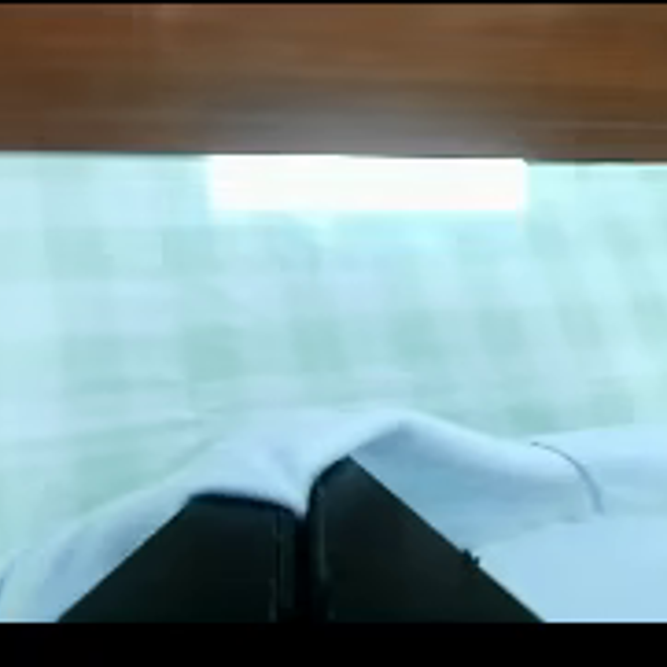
Q1. Where along the depth axis is the point at (53, 204), counting from the camera?
A: 1.15 meters B: 0.29 meters C: 0.14 meters D: 0.58 meters
A1. D

Q2. Find the depth of the point at (27, 248).
A: 0.56 meters B: 0.86 meters
A2. A

Q3. closer one? the point at (503, 211) / the point at (267, 285)
A: the point at (267, 285) B: the point at (503, 211)
A3. A

Q4. Distance between the point at (392, 281) and the point at (503, 211) please
A: 0.13 meters B: 0.28 meters C: 0.42 meters D: 0.19 meters
A4. A

Q5. Between the point at (646, 197) and the point at (392, 281), what's closest to the camera?
A: the point at (392, 281) B: the point at (646, 197)
A5. A

Q6. Compute the norm of the vector from the point at (38, 385) to the point at (27, 248).
A: 0.09 meters B: 0.06 meters
A6. A

